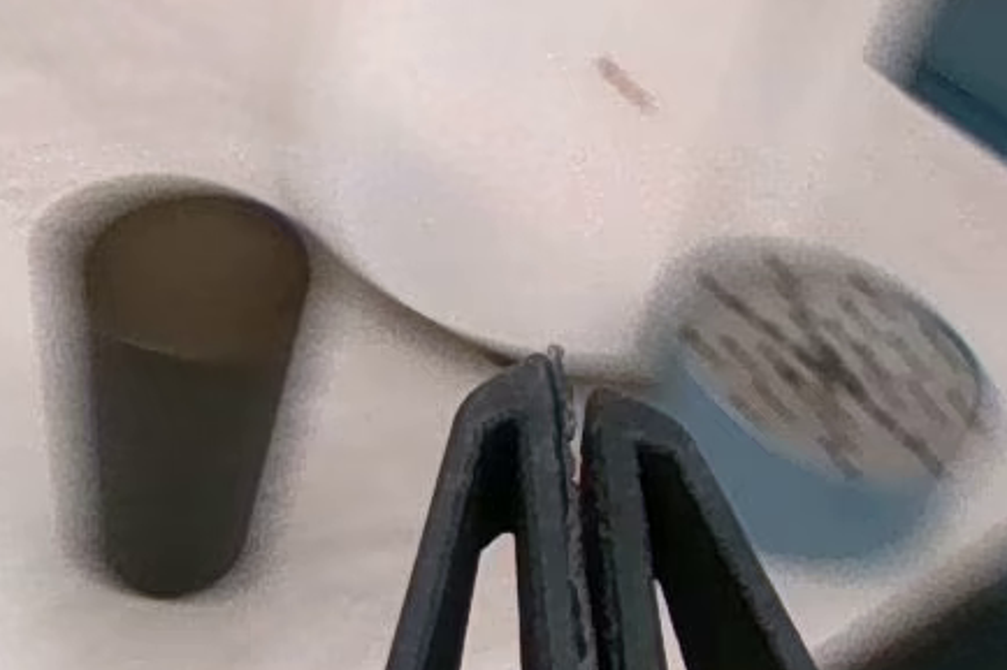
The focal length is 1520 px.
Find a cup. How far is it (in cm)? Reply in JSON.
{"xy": [196, 265], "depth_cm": 45.6}
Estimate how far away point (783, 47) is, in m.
0.508
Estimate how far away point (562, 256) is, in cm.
56.5
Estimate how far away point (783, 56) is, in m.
0.511
